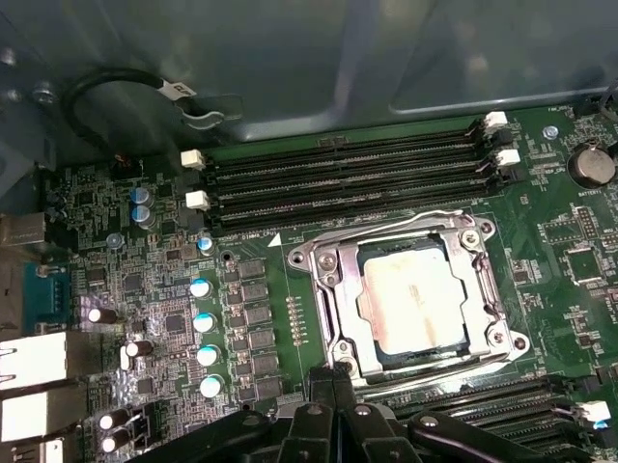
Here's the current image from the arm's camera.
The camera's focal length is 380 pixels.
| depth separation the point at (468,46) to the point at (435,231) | 27 mm |
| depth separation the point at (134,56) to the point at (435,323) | 36 mm |
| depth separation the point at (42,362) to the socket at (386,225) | 49 mm |
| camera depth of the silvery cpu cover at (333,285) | 173 mm |
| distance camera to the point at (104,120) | 155 mm |
